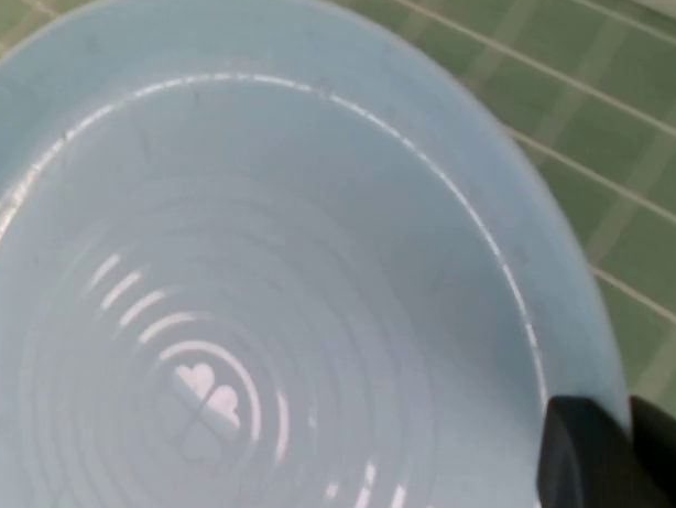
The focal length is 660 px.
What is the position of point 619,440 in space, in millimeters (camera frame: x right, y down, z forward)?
(40, 26, 95)

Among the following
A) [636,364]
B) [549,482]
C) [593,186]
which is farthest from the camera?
[593,186]

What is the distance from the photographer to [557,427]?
0.11m

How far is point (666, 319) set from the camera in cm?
30.6

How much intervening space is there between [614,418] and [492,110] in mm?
277

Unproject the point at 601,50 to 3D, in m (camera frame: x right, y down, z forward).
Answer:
(0.138, -0.107, 0.354)

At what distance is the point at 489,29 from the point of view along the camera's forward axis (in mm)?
374

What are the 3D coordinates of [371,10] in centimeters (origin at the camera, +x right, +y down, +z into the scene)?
(2.0, -14.4, 39.8)

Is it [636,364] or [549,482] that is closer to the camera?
[549,482]

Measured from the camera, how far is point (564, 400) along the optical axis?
0.362ft

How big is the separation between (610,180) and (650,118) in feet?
0.12

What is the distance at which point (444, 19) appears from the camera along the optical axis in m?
0.38

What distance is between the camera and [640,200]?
1.069 ft

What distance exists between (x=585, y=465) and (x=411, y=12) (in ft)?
1.14

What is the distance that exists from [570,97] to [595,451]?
0.960 feet

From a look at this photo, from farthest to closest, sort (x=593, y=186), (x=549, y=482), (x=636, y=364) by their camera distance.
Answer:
(x=593, y=186)
(x=636, y=364)
(x=549, y=482)

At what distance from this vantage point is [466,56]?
0.37 metres

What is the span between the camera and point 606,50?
0.35m

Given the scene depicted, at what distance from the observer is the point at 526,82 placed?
35.9cm

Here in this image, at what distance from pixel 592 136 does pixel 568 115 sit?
0.055 feet
